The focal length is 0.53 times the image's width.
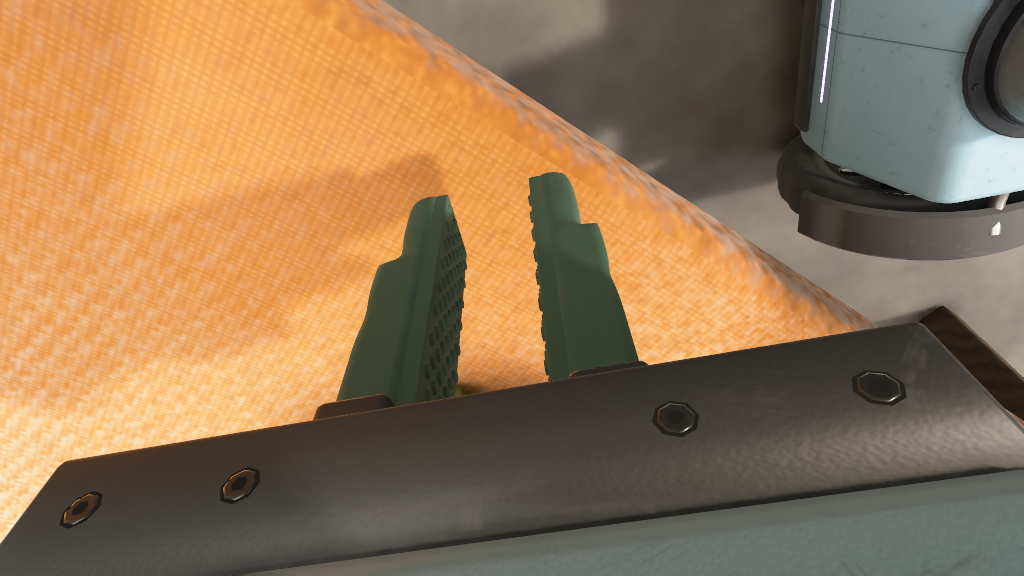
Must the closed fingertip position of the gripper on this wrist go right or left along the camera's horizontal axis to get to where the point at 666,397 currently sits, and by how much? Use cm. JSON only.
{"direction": "right", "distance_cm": 2.2}

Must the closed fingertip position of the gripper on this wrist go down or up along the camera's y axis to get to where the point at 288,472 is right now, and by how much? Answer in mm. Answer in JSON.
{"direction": "down", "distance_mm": 41}

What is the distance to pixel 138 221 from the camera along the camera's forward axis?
20.6cm

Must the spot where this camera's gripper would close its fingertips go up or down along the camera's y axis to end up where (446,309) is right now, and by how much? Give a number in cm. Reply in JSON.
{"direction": "down", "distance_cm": 2.4}

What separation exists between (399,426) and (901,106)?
2.493 feet

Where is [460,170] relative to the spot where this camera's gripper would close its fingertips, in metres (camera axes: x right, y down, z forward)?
(-0.014, -0.022, 0.045)

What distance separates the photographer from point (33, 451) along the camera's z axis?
0.928 ft

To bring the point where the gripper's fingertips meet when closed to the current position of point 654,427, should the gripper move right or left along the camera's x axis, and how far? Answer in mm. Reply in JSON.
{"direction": "right", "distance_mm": 19}

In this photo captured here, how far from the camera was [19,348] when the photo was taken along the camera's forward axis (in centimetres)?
24.2

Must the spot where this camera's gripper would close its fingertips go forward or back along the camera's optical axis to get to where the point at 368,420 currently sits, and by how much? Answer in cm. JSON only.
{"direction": "back", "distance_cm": 8.3}

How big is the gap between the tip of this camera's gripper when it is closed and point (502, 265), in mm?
71

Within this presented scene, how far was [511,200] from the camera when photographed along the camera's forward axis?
0.670 feet

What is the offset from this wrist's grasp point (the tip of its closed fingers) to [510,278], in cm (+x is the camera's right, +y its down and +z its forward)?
(0.4, 1.6, 7.4)

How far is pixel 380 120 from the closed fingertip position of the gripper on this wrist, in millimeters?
64

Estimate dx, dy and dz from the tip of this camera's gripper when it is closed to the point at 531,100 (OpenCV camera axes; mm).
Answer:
(12, -53, 63)

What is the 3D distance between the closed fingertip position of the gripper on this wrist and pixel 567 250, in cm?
4.5

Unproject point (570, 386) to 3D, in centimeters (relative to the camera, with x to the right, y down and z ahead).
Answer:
(0.7, 1.2, 6.6)

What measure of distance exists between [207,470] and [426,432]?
0.028m

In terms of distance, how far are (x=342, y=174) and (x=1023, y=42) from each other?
0.625 metres

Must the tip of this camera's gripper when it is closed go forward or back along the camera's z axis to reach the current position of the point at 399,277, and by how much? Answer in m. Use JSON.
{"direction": "back", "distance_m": 0.035}
